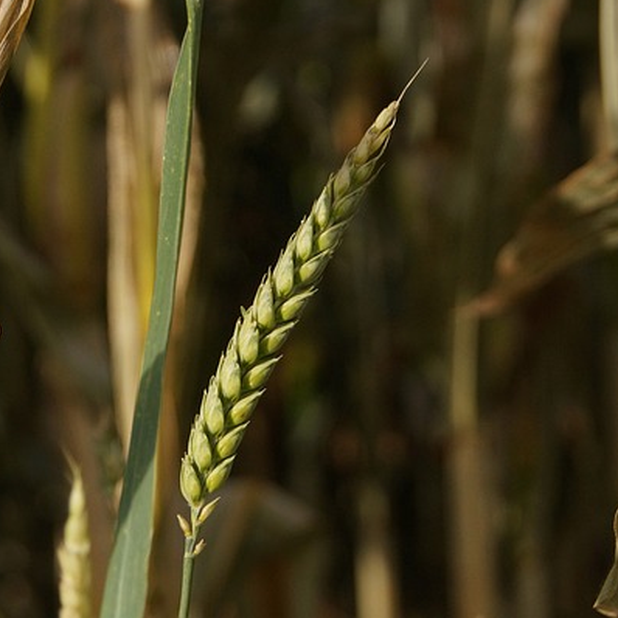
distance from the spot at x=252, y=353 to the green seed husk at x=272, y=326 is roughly 0.6 centimetres
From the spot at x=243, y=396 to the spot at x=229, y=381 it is 0.4 centimetres.
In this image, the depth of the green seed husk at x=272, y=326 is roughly 36.9 centimetres.
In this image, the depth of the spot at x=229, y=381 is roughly 36.9 centimetres.
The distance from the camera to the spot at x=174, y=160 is 41.1 centimetres.
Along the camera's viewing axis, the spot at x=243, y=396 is 37.0 centimetres out.
